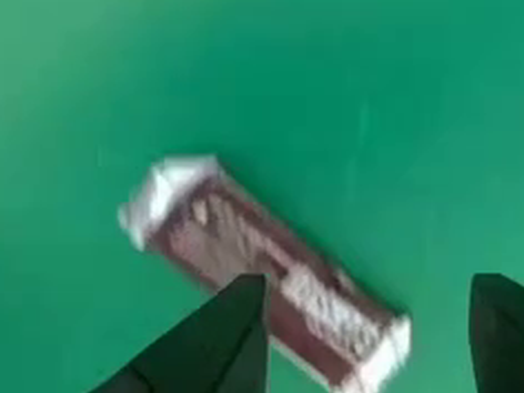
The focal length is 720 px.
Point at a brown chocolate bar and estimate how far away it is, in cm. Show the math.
Location: (194, 218)
Edge pixels: (146, 180), (394, 372)
Size in the image = √((394 − 146)² + (372 − 180)²) = 314 px
Physical size ≈ 8.8 cm
Distance = focal length × physical size ÷ size in the image = 720 × 8.8 ÷ 314 = 20.2 cm
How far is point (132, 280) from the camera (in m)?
0.205
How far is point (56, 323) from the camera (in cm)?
20.7
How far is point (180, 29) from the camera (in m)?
0.189
